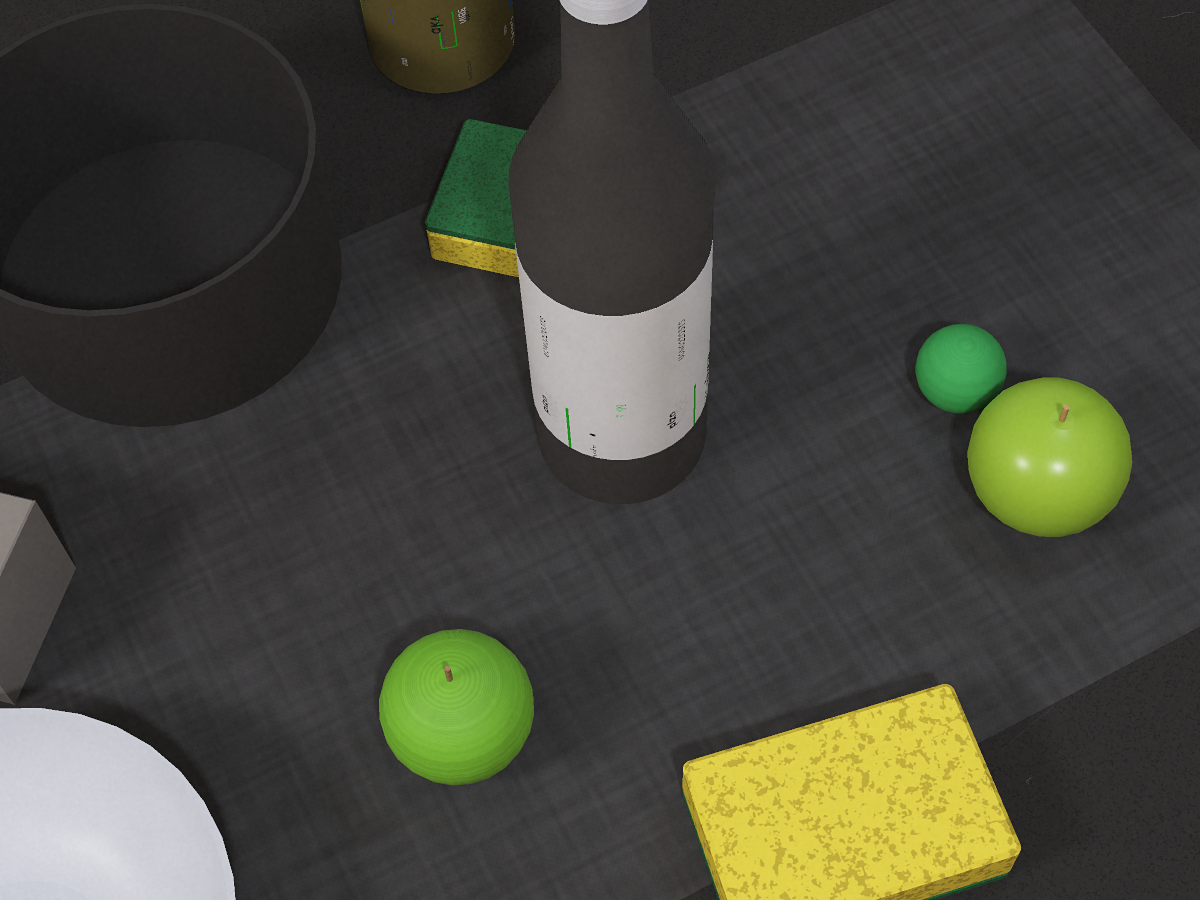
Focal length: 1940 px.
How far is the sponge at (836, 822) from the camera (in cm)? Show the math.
Real size ≈ 11.6 cm
Edge pixels: (705, 862), (990, 776)
Apparent size = √((990 - 705)² + (862 - 776)²) = 298 px
Depth = focal length · real size / apparent size = 1940 · 11.6 / 298 = 75.5 cm
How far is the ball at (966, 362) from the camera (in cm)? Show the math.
Real size ≈ 3.8 cm
Edge pixels: (929, 400), (992, 337)
Apparent size = √((992 - 929)² + (400 - 337)²) = 89 px
Depth = focal length · real size / apparent size = 1940 · 3.8 / 89 = 82.8 cm
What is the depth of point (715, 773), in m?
0.762
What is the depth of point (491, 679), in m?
0.760
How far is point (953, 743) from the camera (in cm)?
76.5
